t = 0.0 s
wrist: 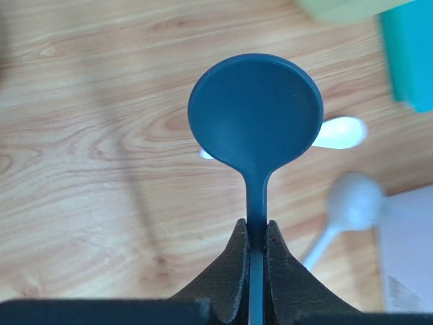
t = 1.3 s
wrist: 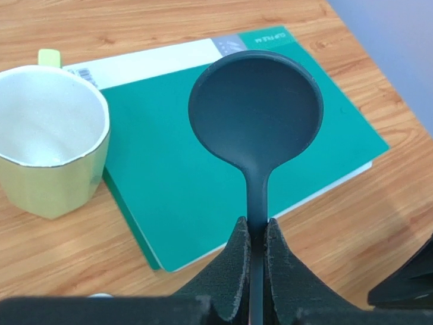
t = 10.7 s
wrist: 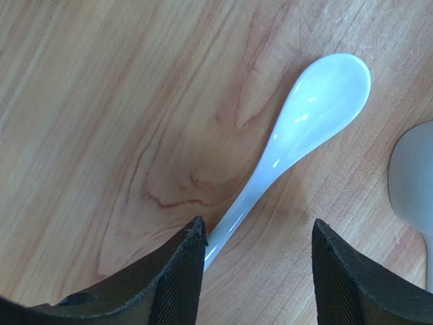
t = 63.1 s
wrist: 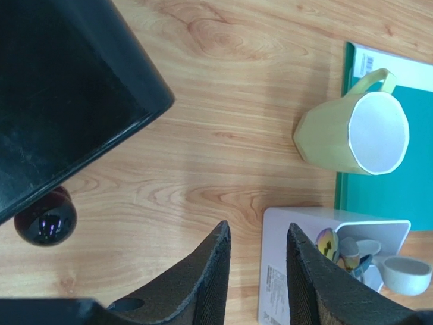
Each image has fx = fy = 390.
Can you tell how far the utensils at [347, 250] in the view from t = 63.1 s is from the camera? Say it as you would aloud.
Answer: Three hundred thirty-three millimetres.
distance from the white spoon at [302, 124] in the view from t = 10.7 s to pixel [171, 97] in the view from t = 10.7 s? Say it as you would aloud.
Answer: Forty-nine millimetres.
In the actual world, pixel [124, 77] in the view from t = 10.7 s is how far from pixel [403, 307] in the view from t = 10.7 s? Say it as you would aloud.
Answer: One hundred sixteen millimetres.
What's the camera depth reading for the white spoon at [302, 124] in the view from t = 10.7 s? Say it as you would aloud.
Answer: One hundred thirty-eight millimetres.
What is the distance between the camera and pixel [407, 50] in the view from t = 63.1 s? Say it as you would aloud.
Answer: Five hundred thirty-four millimetres.
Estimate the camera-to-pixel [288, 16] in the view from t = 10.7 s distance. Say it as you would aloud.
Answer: One hundred thirty-seven millimetres.
